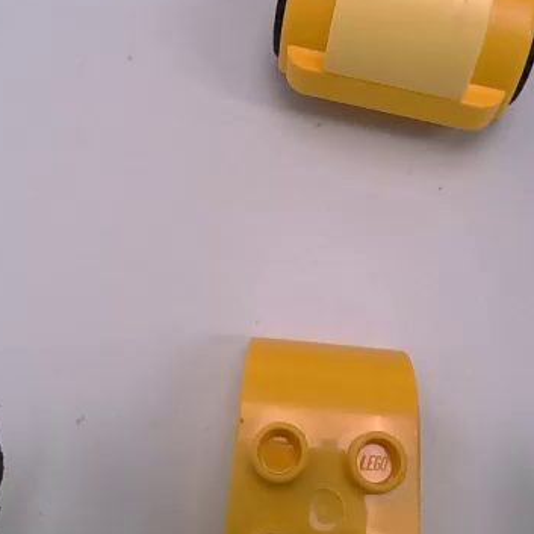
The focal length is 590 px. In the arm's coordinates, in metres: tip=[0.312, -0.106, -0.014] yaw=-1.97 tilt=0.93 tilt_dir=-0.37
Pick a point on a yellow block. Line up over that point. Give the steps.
Yellow block: pixel (324, 495)
Going straight down, the gripper lands at: (285, 444)
Gap right in the image ≈ 0.006 m
Gap up in the image ≈ -0.007 m
Image right, in the arm's axes = (cos(yaw), sin(yaw)) = (cos(-1.97), sin(-1.97)) = (-0.389, -0.921)
Image up, in the arm's axes = (-sin(yaw), cos(yaw)) = (0.921, -0.389)
Move = gap right × image right + gap up × image up = 0.006 × (-0.389, -0.921) + (-0.007) × (0.921, -0.389) = (-0.009, -0.003) m
Goal = tip + move = (0.312, -0.106) + (-0.009, -0.003) = (0.303, -0.109) m
Distance to move = √((-0.009)² + (-0.003)²) = 0.009 m
Lined up before moving (within 0.02 m)? 0.009 < 0.02, so yes
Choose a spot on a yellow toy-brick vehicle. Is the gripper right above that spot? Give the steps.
Yellow toy-brick vehicle: pixel (412, 11)
Going straight down, the gripper lands at: (285, 444)
Gap right in the image ≈ 0.027 m
Gap up in the image ≈ 0.082 m
Image right, in the arm's axes = (cos(yaw), sin(yaw)) = (cos(-1.97), sin(-1.97)) = (-0.389, -0.921)
Image up, in the arm's axes = (-sin(yaw), cos(yaw)) = (0.921, -0.389)
Move = gap right × image right + gap up × image up = 0.027 × (-0.389, -0.921) + 0.082 × (0.921, -0.389) = (0.065, -0.057) m
Goal = tip + move = (0.312, -0.106) + (0.065, -0.057) = (0.377, -0.163) m
Distance to move = √(0.065² + (-0.057)²) = 0.086 m
Lined up (within 0.02 m)? 0.086 ≥ 0.02, so no
